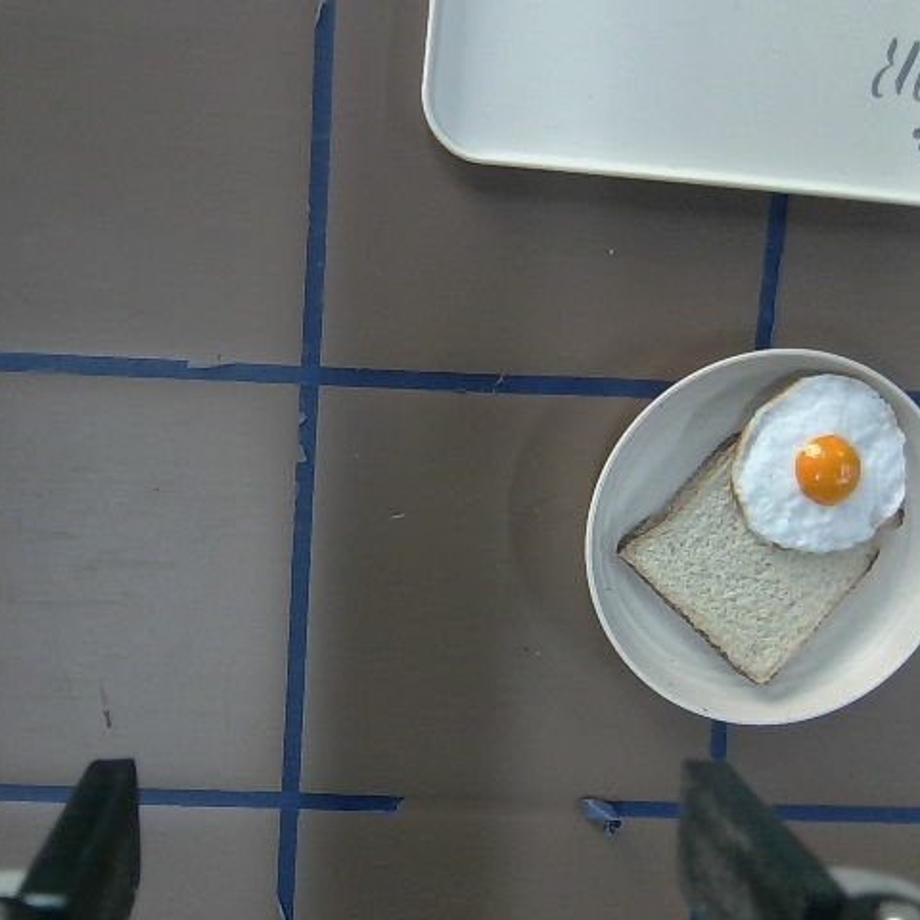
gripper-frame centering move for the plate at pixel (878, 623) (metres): right 0.284; down 0.067
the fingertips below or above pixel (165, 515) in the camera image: below
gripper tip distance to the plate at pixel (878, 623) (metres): 0.434
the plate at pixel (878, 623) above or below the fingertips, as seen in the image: above
